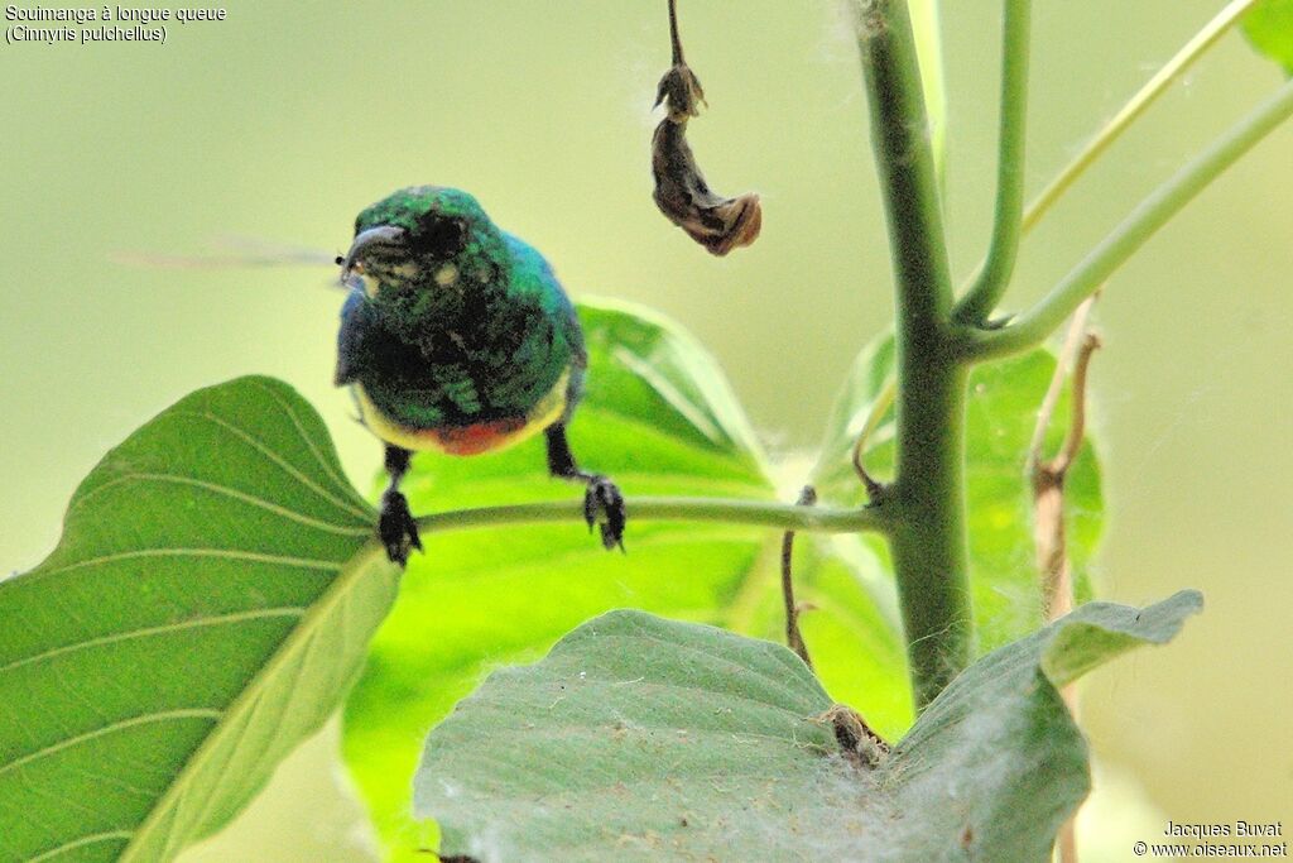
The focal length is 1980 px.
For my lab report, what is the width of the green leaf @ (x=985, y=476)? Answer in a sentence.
I'd say 51 mm.
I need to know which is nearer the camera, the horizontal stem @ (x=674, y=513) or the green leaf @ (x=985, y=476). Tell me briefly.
Going with the horizontal stem.
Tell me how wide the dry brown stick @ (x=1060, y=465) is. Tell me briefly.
Around 5 mm across.
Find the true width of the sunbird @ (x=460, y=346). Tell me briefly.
34 mm or so.
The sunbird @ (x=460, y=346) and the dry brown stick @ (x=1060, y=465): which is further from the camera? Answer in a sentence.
The sunbird, it's more distant.
